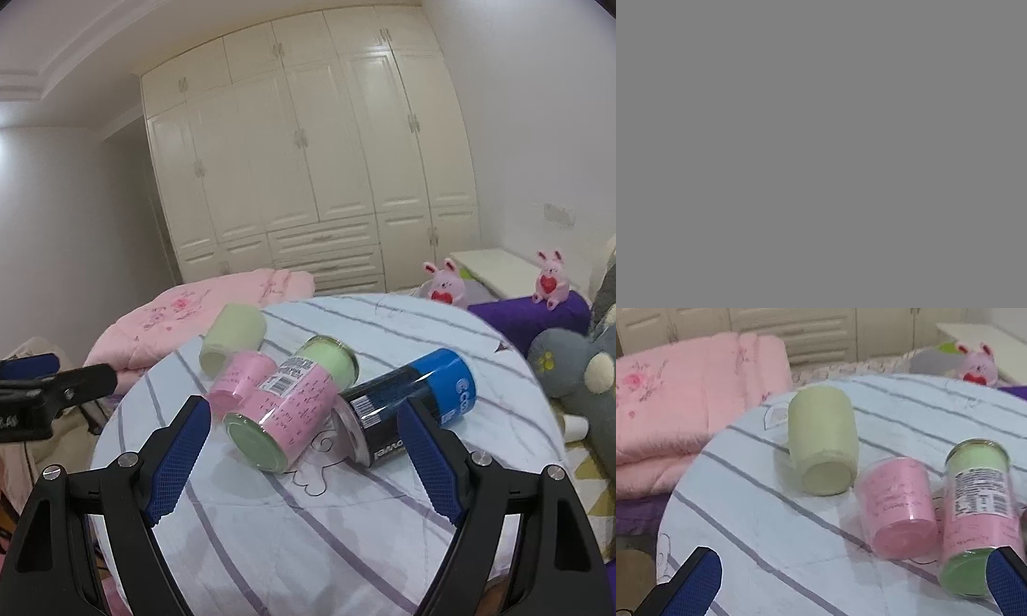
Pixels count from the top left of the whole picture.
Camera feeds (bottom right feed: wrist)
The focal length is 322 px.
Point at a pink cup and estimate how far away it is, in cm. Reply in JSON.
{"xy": [897, 505], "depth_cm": 24.5}
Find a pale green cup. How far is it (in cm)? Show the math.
Pixel: (822, 440)
Opposite edges: (787, 445), (858, 434)
Span in the image = √((858 − 787)² + (445 − 434)²) = 72 px
Real span ≈ 7.4 cm
Depth = focal length × real span / span in the image = 322 × 7.4 / 72 = 33.1 cm
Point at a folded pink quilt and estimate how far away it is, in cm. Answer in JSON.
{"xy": [661, 411], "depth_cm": 81.9}
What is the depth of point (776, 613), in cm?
22.4
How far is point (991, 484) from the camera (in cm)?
23.8
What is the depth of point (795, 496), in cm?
32.9
